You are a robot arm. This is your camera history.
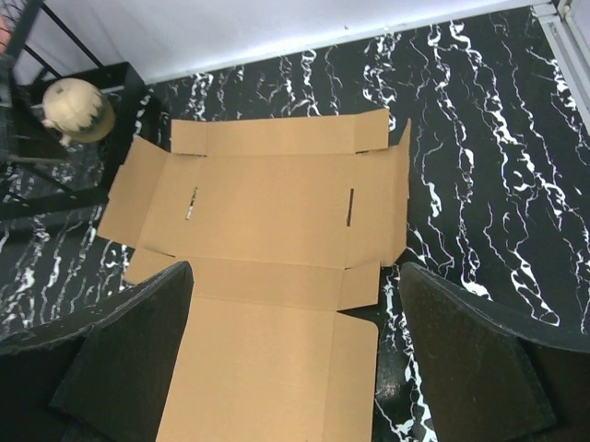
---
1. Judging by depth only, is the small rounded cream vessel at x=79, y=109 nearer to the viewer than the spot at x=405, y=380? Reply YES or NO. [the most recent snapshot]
NO
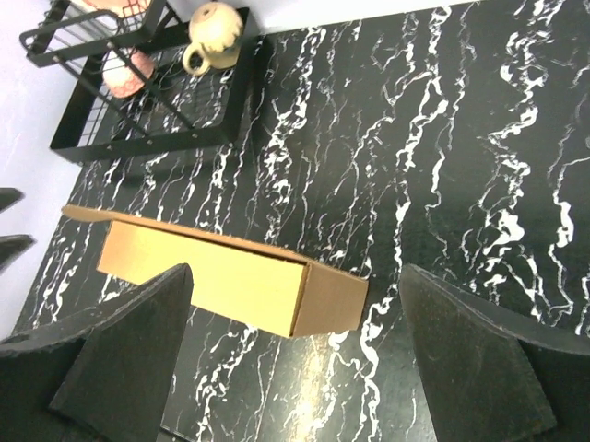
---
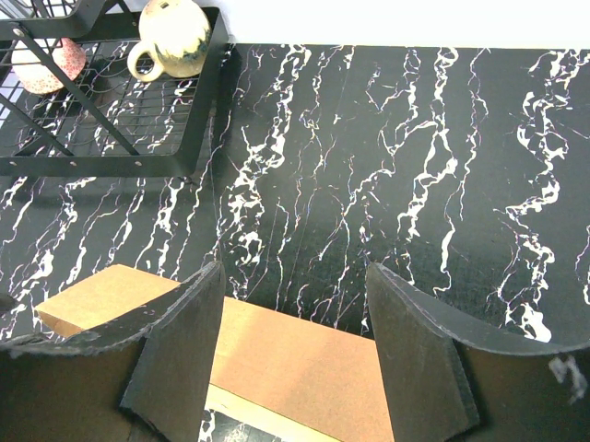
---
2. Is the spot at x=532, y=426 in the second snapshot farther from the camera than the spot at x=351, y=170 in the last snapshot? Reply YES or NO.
NO
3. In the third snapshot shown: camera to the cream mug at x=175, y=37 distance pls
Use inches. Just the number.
19.5
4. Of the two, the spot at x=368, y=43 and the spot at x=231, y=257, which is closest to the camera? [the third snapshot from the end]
spot at x=231, y=257
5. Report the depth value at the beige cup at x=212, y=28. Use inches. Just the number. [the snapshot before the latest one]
24.7
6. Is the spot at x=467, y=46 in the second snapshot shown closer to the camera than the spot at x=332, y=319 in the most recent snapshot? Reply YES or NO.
NO
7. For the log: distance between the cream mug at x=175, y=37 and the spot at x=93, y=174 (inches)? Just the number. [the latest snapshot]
8.7
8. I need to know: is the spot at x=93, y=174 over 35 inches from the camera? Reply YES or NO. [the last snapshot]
NO
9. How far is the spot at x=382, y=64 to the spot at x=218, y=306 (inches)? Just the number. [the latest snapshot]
18.4
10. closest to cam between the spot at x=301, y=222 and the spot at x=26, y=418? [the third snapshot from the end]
spot at x=26, y=418
